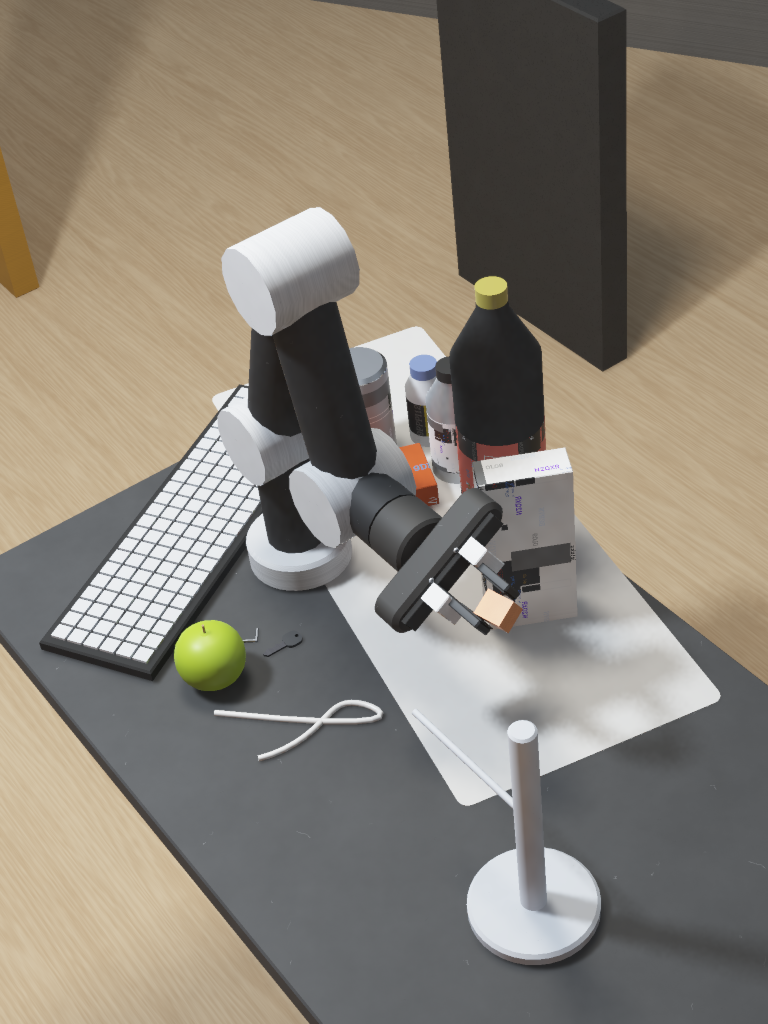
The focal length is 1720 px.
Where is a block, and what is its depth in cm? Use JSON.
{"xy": [498, 610], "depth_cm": 145.8}
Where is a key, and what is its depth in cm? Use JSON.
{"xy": [286, 642], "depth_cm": 169.9}
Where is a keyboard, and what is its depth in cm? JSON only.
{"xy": [163, 564], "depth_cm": 177.9}
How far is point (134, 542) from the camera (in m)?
1.808
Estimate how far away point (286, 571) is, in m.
1.733
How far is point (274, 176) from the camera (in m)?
3.762
